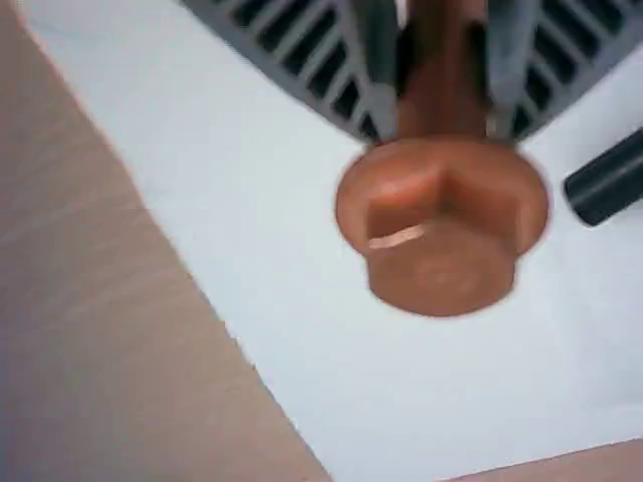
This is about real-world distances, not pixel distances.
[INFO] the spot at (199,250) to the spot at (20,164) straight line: 10.9 cm
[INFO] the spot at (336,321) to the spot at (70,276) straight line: 15.0 cm
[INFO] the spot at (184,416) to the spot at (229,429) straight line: 2.4 cm
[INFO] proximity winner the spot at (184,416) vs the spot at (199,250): the spot at (184,416)
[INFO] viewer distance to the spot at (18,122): 26.0 cm
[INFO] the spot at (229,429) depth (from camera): 24.1 cm
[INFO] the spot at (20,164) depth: 25.7 cm
